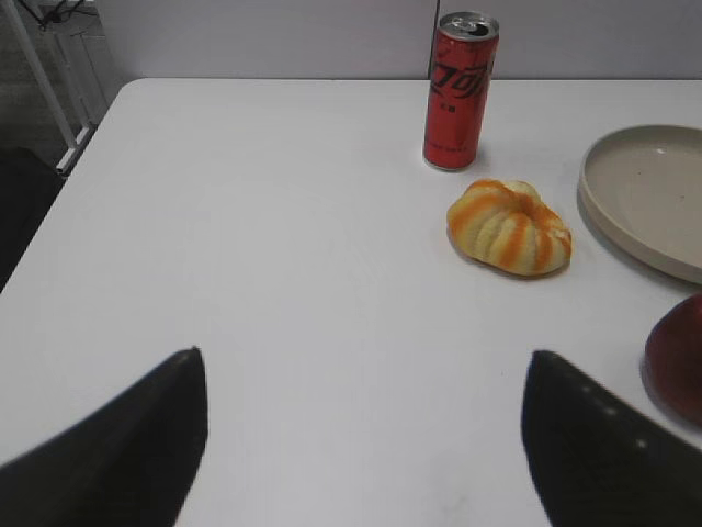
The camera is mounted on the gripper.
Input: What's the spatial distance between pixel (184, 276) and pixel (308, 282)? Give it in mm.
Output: 106 mm
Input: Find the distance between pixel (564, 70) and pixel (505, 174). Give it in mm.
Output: 233 mm
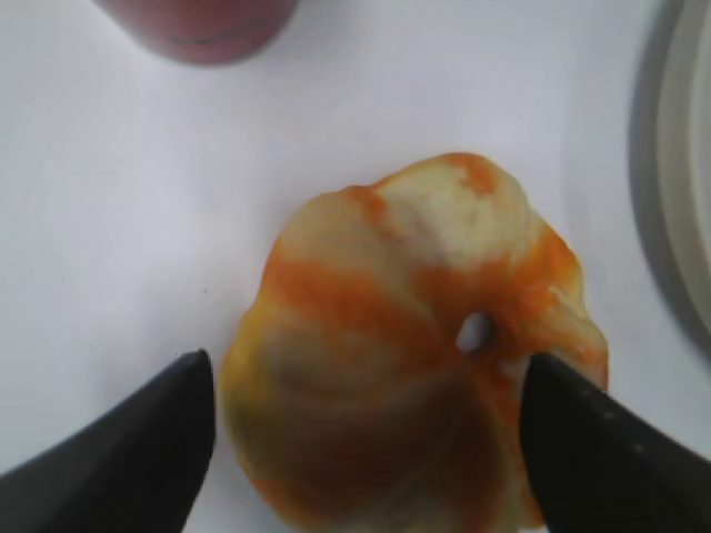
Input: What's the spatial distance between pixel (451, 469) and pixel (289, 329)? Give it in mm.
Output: 49 mm
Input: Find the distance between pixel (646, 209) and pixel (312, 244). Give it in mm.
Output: 103 mm
